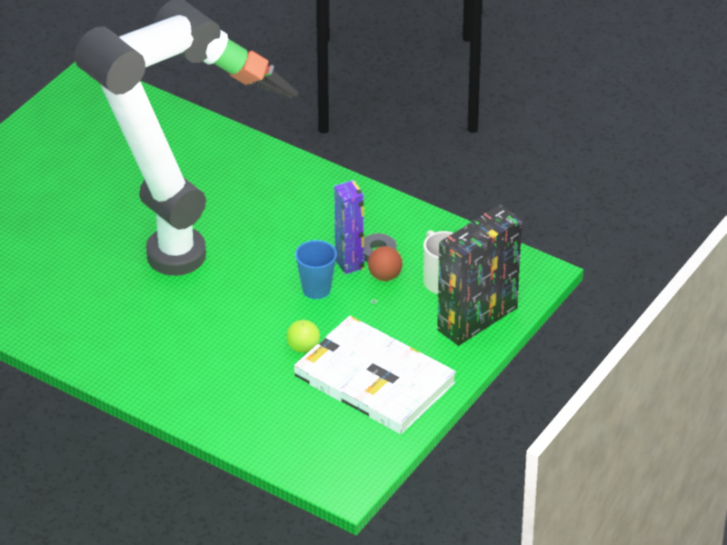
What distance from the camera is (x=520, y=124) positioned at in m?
6.777

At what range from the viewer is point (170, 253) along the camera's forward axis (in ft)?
16.596

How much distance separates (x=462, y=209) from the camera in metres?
6.535

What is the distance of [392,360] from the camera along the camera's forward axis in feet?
15.937

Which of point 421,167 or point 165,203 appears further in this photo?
point 421,167

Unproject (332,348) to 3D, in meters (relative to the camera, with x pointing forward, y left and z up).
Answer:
(4.881, 0.058, -0.140)

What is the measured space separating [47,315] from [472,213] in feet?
5.822

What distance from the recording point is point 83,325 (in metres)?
4.967

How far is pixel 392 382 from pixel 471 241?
0.966ft

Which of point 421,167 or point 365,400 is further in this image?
point 421,167

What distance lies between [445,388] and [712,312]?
51.0 cm

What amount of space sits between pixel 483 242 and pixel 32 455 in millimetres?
1542

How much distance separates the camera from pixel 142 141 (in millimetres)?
4818

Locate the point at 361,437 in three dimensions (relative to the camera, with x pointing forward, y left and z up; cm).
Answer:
(475.1, 0.4, -29.5)

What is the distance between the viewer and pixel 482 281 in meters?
4.861

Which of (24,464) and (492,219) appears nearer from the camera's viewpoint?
(492,219)

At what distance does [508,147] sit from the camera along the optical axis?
671.0 centimetres
